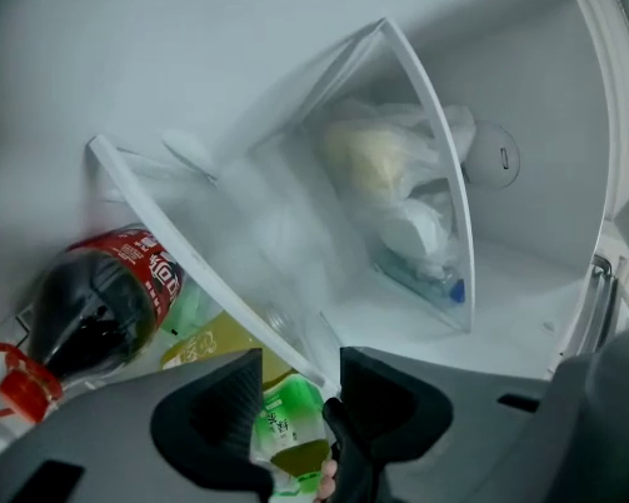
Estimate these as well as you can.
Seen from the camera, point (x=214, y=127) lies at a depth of 13.9 cm.
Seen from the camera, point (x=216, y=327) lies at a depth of 17.3 cm.
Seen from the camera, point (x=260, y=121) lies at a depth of 20.7 cm.
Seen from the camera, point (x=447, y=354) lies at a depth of 25.3 cm.
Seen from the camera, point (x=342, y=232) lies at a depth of 44.6 cm.
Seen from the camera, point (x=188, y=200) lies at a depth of 30.2 cm.
